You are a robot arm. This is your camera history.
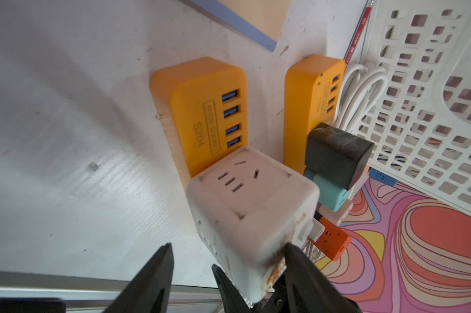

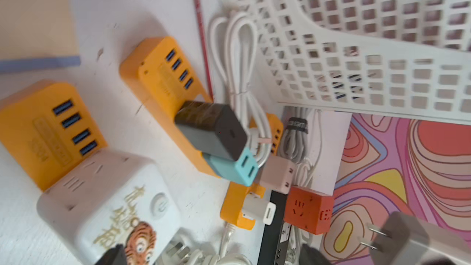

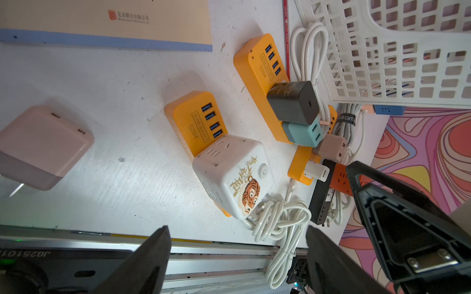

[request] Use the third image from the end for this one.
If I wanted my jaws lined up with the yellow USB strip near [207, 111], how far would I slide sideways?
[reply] 1.1 centimeters left
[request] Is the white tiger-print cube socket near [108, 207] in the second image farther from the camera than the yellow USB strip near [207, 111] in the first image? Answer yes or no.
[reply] Yes
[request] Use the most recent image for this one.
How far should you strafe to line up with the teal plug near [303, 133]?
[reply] 9.4 centimeters right
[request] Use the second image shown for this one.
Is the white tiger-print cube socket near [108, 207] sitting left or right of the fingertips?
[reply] Left
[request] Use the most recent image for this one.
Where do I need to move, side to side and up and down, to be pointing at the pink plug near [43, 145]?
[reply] 13.7 centimeters left, 3.6 centimeters up
